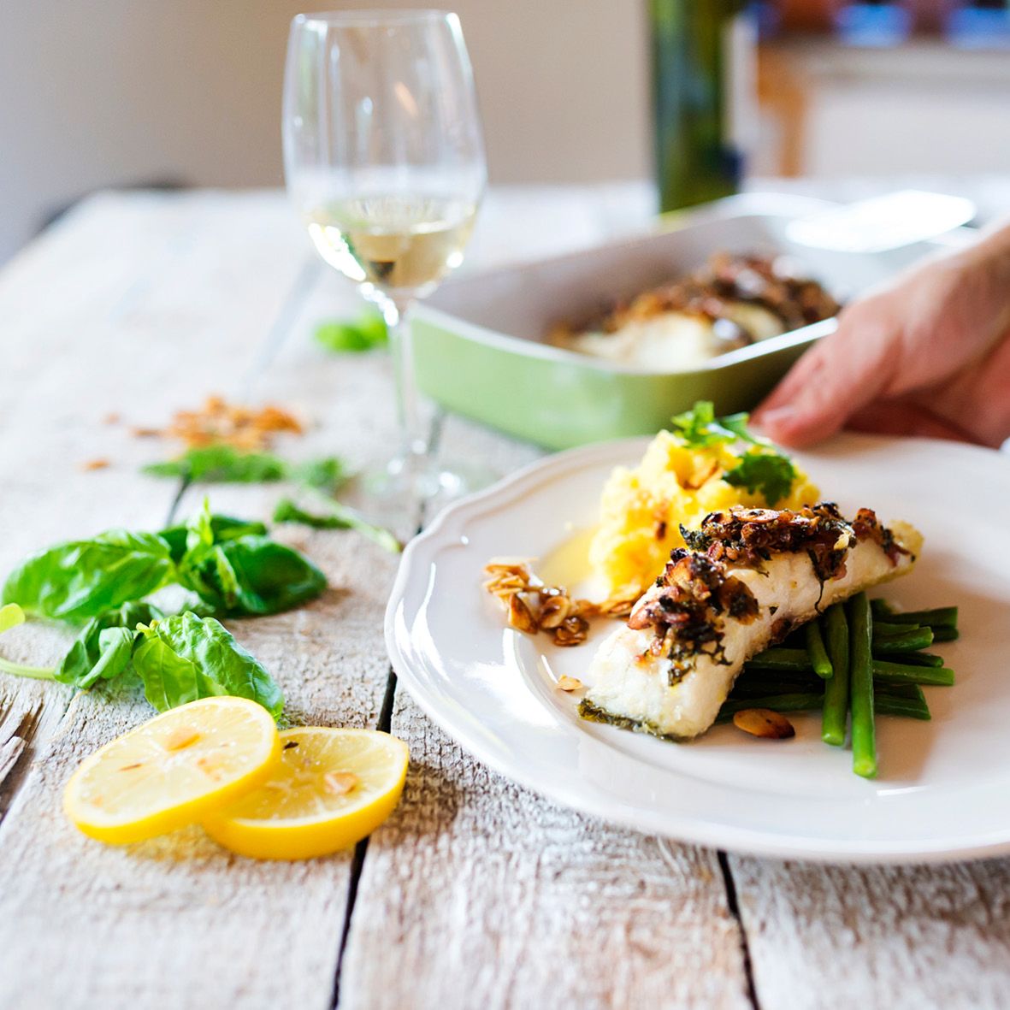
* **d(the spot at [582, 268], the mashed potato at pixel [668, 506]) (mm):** 321
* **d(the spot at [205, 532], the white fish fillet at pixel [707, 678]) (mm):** 214
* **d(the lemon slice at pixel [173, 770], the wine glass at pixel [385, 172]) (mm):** 284
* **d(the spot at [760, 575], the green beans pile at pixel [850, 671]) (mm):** 42
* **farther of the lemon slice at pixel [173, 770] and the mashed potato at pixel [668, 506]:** mashed potato
